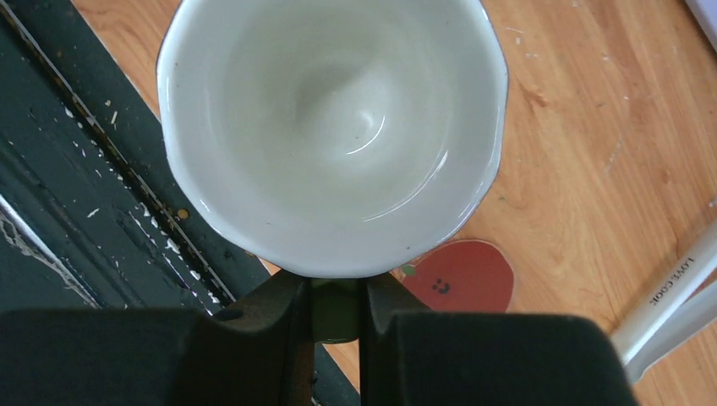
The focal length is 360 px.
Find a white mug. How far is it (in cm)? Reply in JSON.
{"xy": [332, 97], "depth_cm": 11.1}
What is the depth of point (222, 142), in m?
0.09
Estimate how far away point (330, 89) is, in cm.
11.0
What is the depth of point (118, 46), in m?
0.20
